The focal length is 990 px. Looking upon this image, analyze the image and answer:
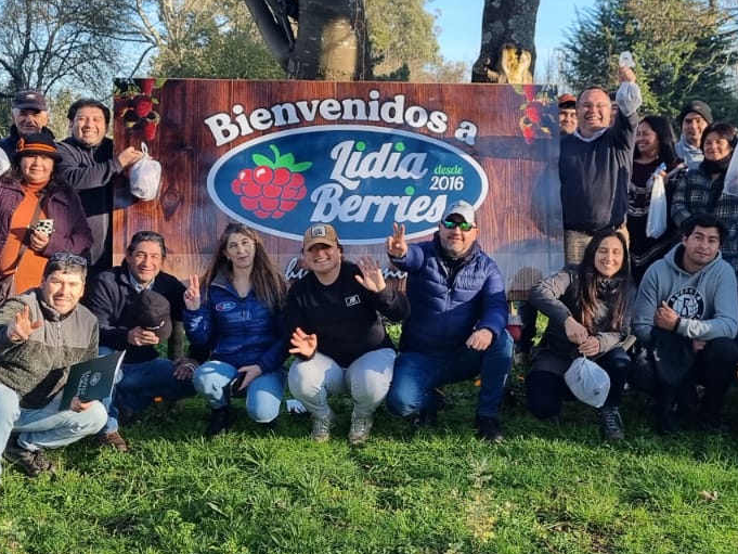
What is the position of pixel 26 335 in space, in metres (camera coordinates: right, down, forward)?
(-1.72, 0.29, 5.19)

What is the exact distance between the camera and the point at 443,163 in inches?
267

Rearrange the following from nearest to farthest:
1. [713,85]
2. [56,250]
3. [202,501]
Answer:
[202,501]
[56,250]
[713,85]

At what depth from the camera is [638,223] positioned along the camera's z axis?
689 centimetres

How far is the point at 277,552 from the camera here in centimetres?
450

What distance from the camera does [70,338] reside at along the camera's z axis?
5492 mm

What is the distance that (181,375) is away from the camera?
6.24 meters

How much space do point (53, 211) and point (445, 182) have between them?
2.51 metres

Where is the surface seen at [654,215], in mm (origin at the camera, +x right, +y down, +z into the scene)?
(1905, -413, 6504)

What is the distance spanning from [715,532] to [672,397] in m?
1.55

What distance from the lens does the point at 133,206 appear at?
261 inches

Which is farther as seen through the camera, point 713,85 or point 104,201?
point 713,85

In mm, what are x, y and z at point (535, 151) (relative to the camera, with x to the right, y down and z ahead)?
(1163, -875, 6812)

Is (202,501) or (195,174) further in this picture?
(195,174)

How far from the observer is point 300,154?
6752mm

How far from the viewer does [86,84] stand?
31472 millimetres

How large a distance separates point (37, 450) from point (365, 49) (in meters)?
3.91

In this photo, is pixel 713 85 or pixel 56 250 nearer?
pixel 56 250

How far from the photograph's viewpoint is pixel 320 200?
6.74 metres

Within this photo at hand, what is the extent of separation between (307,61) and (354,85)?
0.89 meters

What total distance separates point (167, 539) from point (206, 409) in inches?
79.9

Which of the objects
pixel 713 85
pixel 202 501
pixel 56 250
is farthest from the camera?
pixel 713 85

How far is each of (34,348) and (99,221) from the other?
4.87 feet
